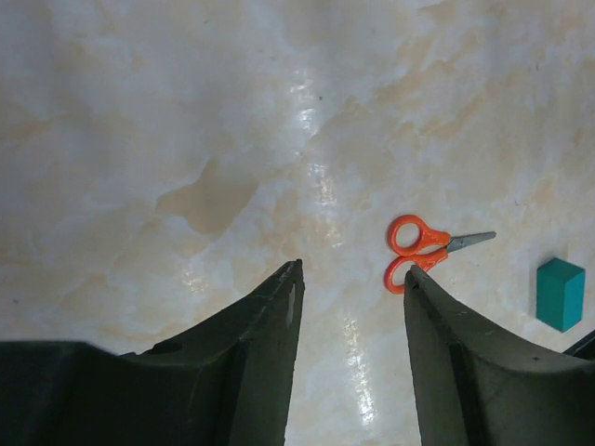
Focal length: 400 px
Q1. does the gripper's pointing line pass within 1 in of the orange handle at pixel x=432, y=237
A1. No

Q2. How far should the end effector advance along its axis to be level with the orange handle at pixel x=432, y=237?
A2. 0.07 m

